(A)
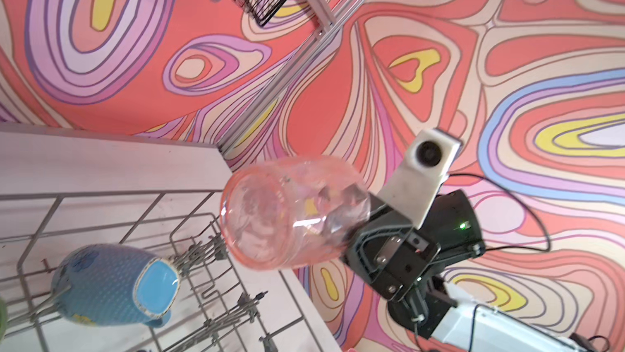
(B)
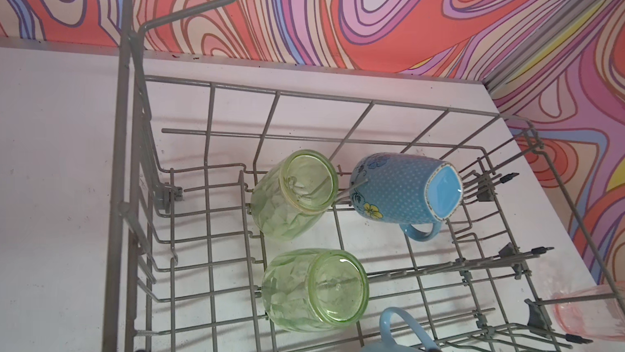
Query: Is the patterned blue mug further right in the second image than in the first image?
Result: yes
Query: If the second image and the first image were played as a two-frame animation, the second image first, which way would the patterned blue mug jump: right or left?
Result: left
